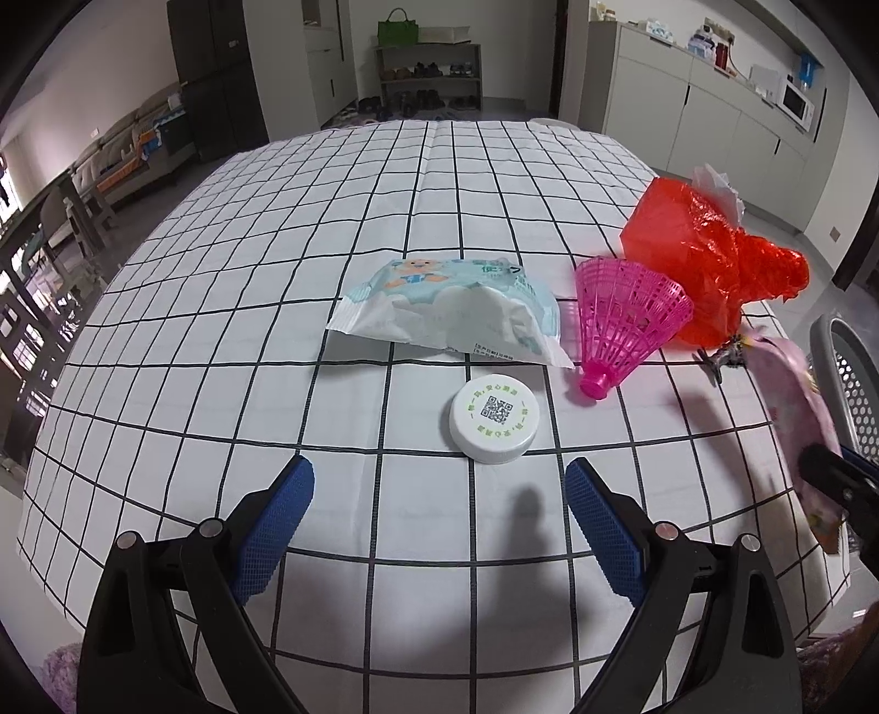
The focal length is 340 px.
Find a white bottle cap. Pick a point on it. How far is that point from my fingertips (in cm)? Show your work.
Where the fingertips would meet: at (439, 455), depth ≈ 13.1 cm
White bottle cap: at (495, 412), depth ≈ 13.9 cm
Ahead = object depth - fingertip depth = 13.9 - 13.1 = 0.8 cm
Right of the fingertips ≈ 2.4 cm
Down from the fingertips ≈ -1.6 cm
Distance = sqrt(ahead^2 + right^2 + down^2) = sqrt(0.8^2 + 2.4^2 + (-1.6)^2) = 3.0 cm
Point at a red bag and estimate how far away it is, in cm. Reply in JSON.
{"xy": [676, 232], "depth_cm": 13.0}
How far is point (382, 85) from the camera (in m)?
1.921
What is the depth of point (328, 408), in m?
0.153
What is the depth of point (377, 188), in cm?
28.2
